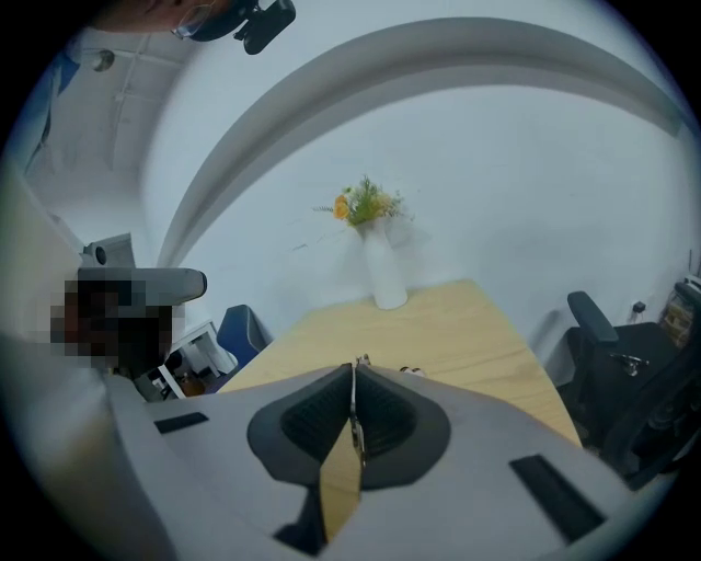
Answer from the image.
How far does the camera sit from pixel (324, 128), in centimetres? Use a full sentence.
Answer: Pixel (324, 128) is at a depth of 45.9 cm.
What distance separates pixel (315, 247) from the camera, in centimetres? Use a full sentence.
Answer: From the viewpoint of this photo, pixel (315, 247) is 62.0 cm away.
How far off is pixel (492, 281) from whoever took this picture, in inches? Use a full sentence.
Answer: The z-distance from the camera to pixel (492, 281) is 17.4 in.
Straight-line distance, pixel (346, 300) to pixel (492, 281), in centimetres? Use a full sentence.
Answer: Measured point to point, pixel (346, 300) and pixel (492, 281) are 52.8 cm apart.
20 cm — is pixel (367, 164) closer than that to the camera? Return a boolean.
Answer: false
